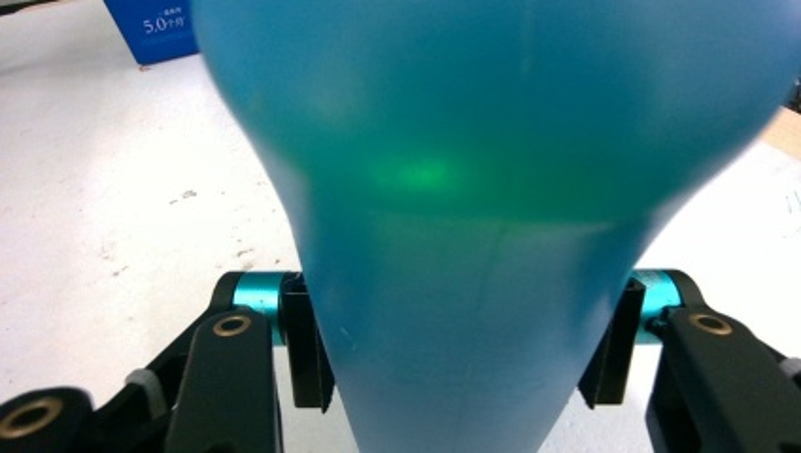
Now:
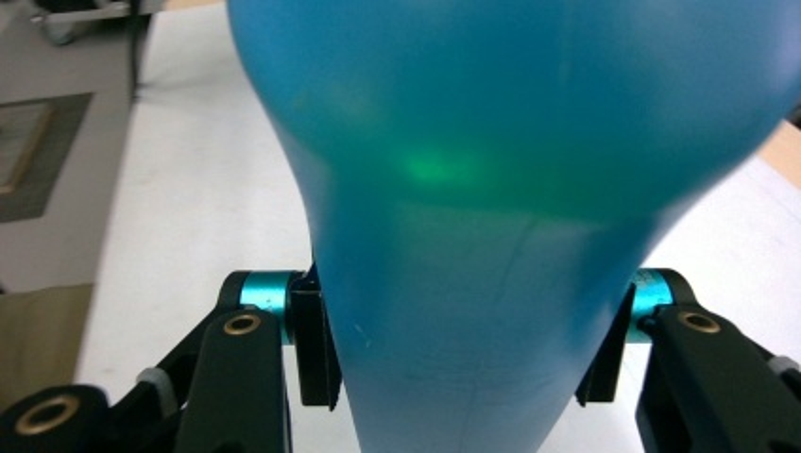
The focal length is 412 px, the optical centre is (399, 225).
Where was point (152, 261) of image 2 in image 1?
out of view
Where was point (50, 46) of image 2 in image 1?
out of view
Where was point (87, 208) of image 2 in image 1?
out of view
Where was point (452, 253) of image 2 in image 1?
moved
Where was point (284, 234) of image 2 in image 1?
[119, 195]
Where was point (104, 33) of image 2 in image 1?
out of view
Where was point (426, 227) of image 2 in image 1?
moved
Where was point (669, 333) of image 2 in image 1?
on the gripper
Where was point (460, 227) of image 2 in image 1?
moved
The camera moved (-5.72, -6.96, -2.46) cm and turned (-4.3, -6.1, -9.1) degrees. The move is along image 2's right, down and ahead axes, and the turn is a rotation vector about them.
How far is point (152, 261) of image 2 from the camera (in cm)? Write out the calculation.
In image 1: out of view, so can't triangulate
Estimated depth: about 27.9 cm
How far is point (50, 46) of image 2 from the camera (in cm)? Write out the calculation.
In image 1: out of view, so can't triangulate
Estimated depth: about 173.0 cm
